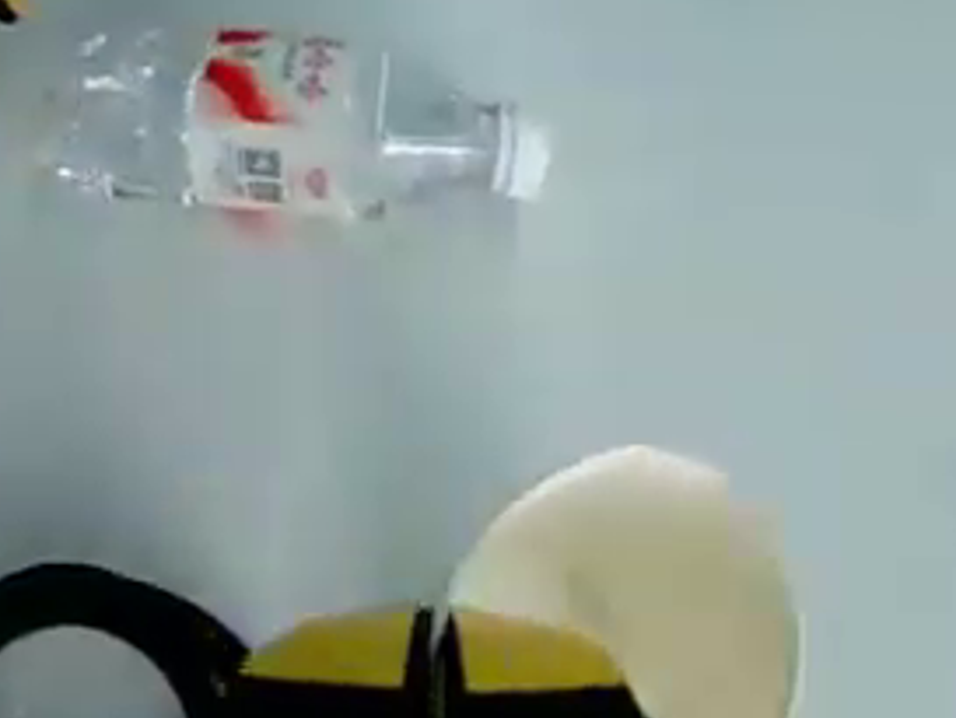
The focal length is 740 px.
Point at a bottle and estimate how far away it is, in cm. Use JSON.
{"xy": [257, 120], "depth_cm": 21.3}
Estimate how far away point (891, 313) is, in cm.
27.1
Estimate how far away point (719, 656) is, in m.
0.108
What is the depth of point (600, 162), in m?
0.288
